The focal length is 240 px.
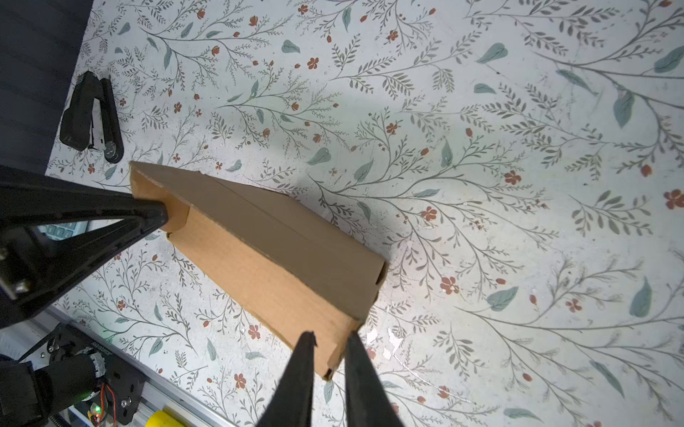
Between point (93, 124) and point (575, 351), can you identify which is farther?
point (93, 124)

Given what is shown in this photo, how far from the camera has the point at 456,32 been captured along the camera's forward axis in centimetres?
28.4

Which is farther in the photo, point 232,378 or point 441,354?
point 232,378

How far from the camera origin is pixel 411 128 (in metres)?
0.29

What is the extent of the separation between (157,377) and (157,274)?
0.14 metres

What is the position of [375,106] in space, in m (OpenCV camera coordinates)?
(0.059, -0.120, 0.303)

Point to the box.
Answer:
(281, 254)

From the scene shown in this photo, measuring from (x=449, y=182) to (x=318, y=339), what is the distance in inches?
8.67

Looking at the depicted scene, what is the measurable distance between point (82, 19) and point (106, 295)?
0.53 meters

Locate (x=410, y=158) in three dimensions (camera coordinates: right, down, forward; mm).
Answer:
(96, -55, 286)

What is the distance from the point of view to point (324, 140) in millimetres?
318

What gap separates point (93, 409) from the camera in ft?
1.23

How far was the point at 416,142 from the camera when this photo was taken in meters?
0.29

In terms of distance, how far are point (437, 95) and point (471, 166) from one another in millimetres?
88

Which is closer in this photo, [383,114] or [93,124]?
[383,114]

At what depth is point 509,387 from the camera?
0.787 feet

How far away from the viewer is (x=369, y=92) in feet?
1.01

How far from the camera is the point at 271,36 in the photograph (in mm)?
355
